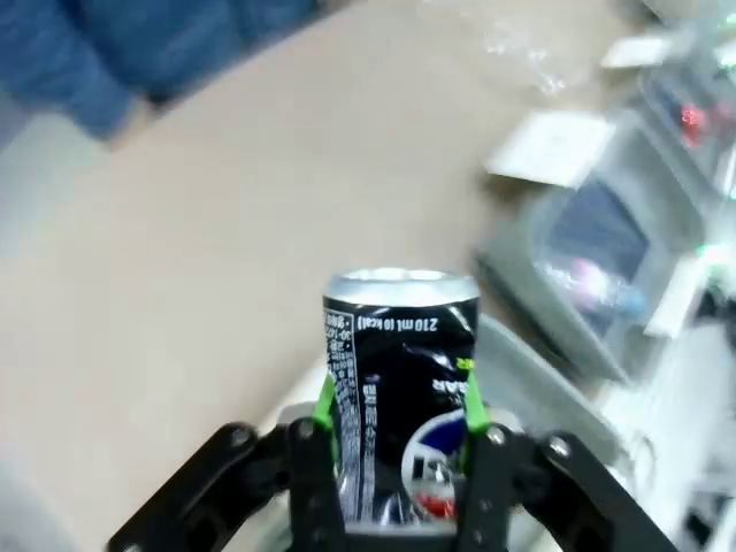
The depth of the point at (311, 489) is 8.9 cm.
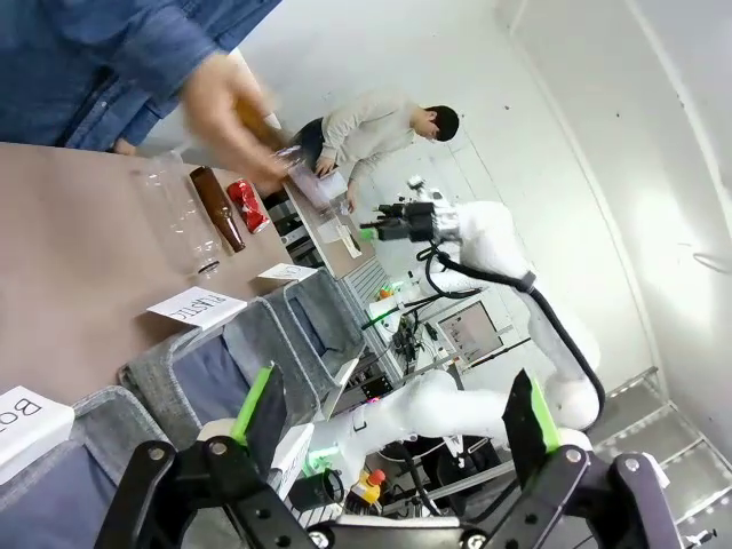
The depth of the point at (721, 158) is 144.6 cm.
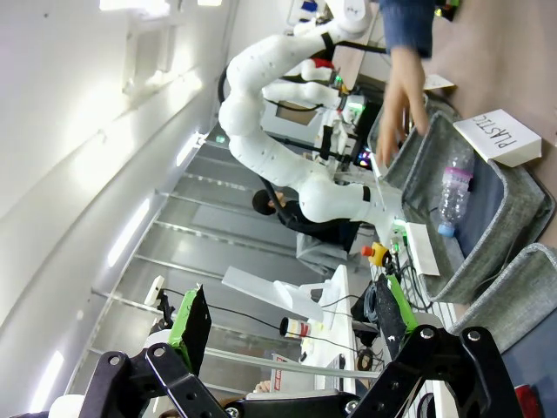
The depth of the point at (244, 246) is 371.0 cm.
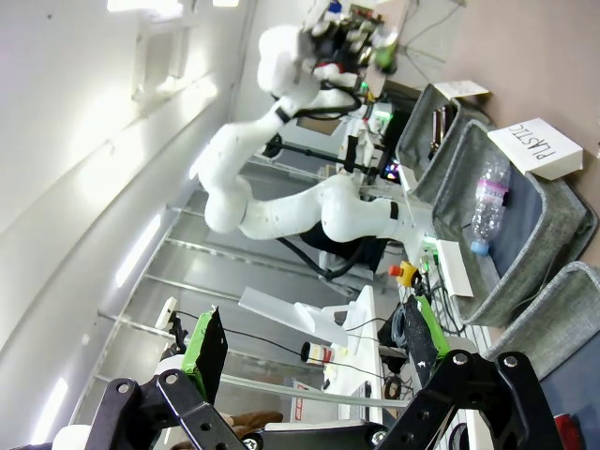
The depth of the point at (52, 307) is 210.1 cm.
